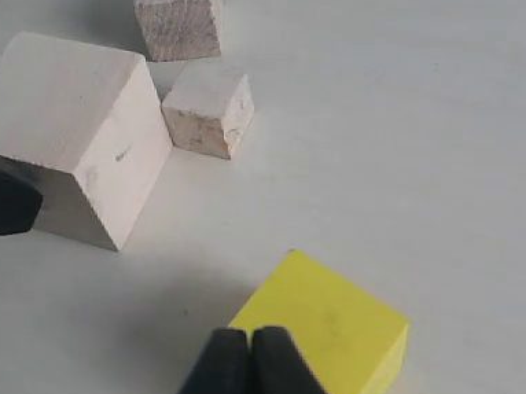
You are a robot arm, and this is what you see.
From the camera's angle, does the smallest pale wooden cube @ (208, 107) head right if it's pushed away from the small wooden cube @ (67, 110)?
yes

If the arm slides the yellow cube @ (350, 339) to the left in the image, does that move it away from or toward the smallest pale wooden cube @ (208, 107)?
toward

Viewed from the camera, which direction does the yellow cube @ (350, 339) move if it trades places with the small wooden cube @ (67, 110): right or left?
left

